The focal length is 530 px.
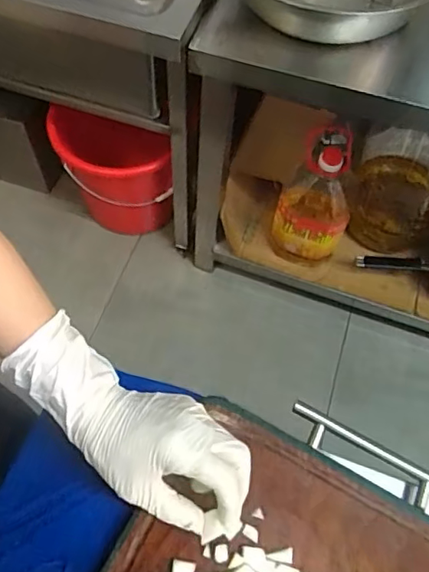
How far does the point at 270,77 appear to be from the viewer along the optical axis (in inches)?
30.66

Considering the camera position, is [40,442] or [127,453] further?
[40,442]

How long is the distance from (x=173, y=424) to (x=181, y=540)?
0.397 ft

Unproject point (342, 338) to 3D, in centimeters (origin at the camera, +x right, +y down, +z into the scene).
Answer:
(32.6, 12.4, 141.1)

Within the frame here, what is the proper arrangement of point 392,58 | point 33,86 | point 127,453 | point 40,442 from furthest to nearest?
point 33,86 → point 392,58 → point 40,442 → point 127,453

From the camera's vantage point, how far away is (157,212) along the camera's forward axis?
139.3cm

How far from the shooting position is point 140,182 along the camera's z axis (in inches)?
51.09

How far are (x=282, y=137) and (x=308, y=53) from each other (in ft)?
1.123

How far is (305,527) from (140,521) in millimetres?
130

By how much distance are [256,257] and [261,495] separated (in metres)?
0.913

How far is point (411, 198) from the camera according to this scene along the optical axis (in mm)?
1205

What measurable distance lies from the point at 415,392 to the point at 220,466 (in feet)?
3.855

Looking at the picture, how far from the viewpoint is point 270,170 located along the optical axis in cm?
120.6

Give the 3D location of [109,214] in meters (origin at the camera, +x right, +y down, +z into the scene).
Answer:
(-0.289, -0.202, 1.446)

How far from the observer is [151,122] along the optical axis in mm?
1011

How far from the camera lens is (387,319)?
1.366 metres

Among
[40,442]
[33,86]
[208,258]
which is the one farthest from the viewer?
[208,258]

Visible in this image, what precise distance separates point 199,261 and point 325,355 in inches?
16.15

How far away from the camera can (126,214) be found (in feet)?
4.698

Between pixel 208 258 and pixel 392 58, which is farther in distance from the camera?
pixel 208 258

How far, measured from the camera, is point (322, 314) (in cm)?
141.0

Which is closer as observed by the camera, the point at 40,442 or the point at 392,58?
the point at 40,442

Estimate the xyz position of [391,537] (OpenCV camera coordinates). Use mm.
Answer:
(137, 192, 450)
